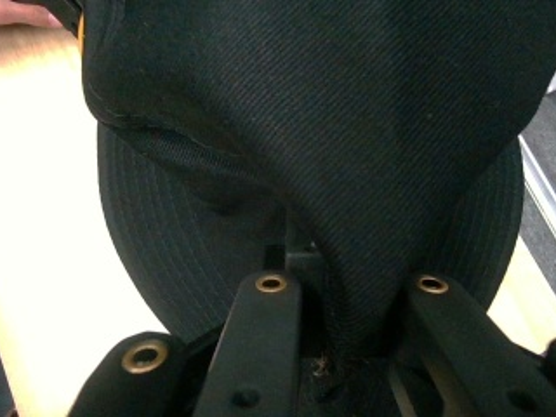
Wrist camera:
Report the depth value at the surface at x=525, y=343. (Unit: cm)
44.9 cm
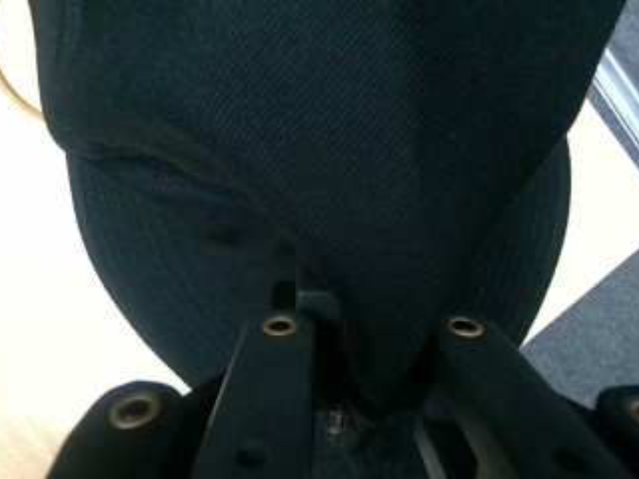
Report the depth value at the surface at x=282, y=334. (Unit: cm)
7.7 cm
